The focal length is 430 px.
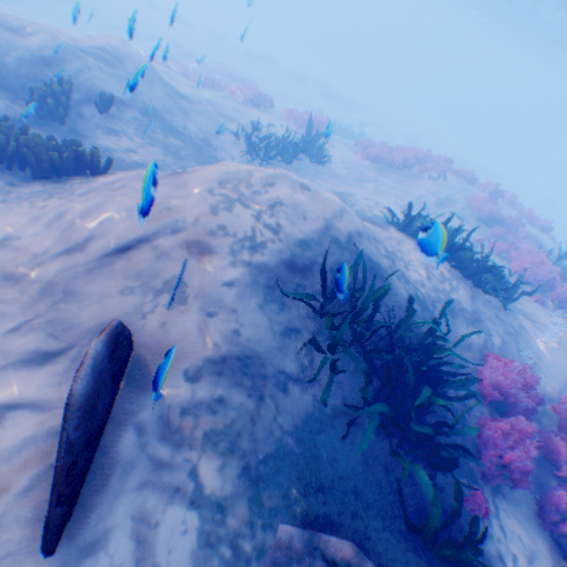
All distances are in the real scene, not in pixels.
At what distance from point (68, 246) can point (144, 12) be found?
3923cm

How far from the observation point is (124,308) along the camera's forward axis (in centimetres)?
466

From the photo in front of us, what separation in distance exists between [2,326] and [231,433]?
2561 millimetres

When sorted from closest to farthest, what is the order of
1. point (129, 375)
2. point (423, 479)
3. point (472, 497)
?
point (129, 375)
point (423, 479)
point (472, 497)

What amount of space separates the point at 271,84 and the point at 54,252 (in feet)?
111

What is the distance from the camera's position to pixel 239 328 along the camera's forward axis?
4.80 meters

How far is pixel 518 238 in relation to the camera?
56.5 ft

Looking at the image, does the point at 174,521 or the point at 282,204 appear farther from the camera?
the point at 282,204

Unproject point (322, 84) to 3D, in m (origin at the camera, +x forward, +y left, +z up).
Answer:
(47.23, -4.08, 20.18)

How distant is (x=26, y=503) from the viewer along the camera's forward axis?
3.22 metres

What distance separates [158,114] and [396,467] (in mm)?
11254

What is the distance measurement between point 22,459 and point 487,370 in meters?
6.44

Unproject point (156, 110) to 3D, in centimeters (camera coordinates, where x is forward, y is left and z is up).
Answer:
(1265, 347, 467)

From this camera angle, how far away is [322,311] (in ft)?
17.3

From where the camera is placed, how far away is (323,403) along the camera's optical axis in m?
4.68

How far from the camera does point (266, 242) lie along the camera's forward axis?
224 inches

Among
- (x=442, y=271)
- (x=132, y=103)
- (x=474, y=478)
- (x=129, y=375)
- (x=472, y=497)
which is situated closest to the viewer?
(x=129, y=375)

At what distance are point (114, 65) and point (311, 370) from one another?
11.0m

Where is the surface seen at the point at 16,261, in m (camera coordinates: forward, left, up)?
(5.37, 3.19, 0.23)

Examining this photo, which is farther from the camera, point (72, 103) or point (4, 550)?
point (72, 103)

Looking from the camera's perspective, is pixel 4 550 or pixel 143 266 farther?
pixel 143 266

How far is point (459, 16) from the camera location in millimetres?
59570

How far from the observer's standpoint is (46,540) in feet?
9.91
